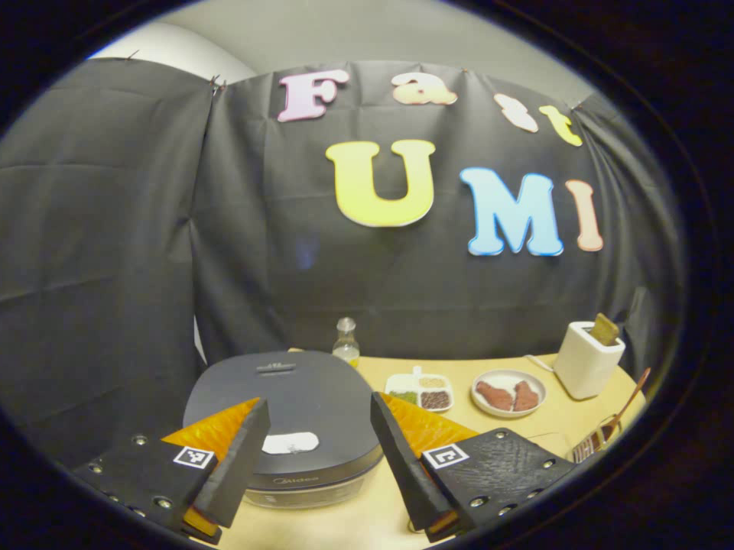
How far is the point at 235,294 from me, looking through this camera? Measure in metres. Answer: 0.783 metres
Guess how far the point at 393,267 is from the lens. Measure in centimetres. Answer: 74.2 centimetres
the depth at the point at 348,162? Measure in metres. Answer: 0.724 metres
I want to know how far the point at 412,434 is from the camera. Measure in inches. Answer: 3.8 inches
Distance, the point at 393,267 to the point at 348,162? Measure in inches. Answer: 16.4 inches
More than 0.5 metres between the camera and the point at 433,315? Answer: yes
